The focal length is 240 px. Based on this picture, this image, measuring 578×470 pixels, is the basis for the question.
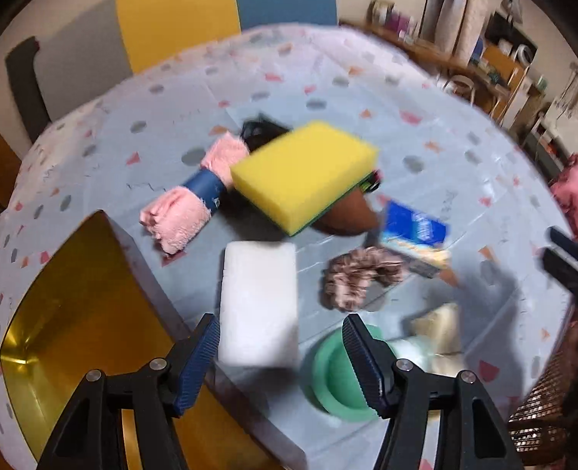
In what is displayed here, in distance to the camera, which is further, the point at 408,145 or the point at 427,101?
the point at 427,101

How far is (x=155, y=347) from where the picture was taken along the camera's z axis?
0.114 m

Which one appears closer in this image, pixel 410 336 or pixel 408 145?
pixel 410 336

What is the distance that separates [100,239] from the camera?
0.500ft

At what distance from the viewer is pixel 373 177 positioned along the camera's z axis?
226 millimetres

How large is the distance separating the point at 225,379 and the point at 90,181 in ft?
1.068

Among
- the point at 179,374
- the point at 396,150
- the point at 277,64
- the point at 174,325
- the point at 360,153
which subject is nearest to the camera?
the point at 179,374

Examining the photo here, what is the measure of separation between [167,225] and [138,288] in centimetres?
5.8

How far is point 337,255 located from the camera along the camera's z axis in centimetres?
20.5

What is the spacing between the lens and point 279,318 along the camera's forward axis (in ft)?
0.519

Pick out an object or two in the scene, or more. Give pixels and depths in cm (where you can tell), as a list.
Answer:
- pink rolled towel [194,201]: 18.2 cm
- yellow sponge [305,174]: 16.0 cm
- white sponge block [259,304]: 16.1 cm
- gold tin [56,331]
- striped scrunchie [359,278]: 18.0 cm

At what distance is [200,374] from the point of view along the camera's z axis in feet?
0.254

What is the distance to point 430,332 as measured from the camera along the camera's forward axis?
0.146 meters

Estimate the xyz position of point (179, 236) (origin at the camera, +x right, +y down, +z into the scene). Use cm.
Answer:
(-8.9, 0.0, 17.7)

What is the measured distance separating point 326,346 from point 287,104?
1.069ft

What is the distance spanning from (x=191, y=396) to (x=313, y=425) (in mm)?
122

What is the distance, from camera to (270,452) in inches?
3.36

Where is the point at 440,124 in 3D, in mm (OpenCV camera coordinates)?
(263, -197, 317)
